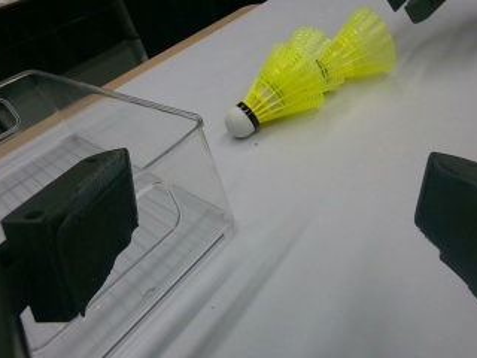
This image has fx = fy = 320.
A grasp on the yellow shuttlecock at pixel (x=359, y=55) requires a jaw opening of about 5.9 cm.
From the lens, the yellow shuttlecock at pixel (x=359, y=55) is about 29.4 cm away.
